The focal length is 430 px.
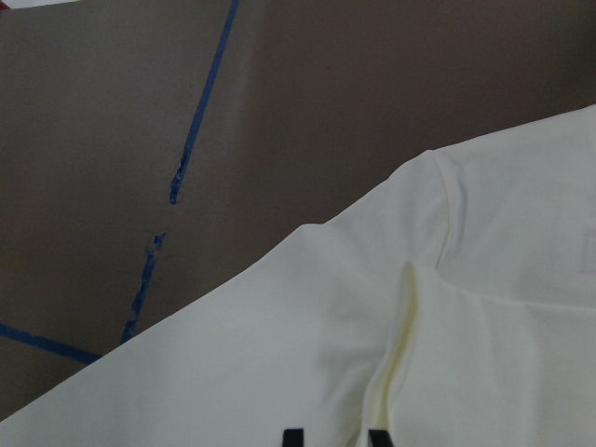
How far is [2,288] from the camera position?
41.6 centimetres

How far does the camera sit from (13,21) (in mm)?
582

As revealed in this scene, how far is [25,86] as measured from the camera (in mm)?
519

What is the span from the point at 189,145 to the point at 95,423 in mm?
242

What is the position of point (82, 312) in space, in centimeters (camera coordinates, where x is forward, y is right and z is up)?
(37.3, -18.8, -7.8)

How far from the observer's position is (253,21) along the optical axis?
42.7 centimetres

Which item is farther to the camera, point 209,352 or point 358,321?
point 209,352

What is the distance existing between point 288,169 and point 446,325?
17.0 cm

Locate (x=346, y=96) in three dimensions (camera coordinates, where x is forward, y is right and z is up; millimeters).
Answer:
(360, 40, 105)

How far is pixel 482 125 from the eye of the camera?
0.313 metres

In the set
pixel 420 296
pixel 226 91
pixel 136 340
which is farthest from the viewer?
pixel 226 91

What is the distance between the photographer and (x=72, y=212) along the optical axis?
419 mm

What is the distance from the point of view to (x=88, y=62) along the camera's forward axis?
493 mm

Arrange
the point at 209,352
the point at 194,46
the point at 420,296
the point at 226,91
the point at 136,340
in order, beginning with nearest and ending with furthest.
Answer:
1. the point at 420,296
2. the point at 209,352
3. the point at 136,340
4. the point at 226,91
5. the point at 194,46

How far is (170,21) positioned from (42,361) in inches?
14.27

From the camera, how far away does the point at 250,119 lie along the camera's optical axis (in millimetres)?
385

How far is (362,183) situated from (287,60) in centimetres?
15.0

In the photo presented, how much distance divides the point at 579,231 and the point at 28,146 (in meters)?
0.527

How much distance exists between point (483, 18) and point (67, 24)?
0.484 meters

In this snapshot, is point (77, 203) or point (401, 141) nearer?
point (401, 141)

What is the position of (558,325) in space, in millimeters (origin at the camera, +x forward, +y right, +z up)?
(254, 153, -61)

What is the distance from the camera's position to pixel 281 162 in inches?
14.11

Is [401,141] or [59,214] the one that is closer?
[401,141]
